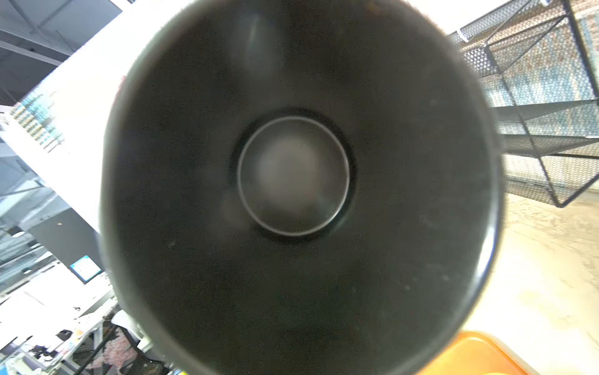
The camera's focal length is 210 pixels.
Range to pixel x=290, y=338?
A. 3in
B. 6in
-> A
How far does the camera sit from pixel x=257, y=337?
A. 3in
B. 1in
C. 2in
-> A
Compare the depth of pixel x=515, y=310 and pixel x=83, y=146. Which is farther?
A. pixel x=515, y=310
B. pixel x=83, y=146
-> B
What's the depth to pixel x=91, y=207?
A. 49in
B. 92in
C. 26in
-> C
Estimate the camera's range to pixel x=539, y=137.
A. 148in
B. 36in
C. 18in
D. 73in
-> C
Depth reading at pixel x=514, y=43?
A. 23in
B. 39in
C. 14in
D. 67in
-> C
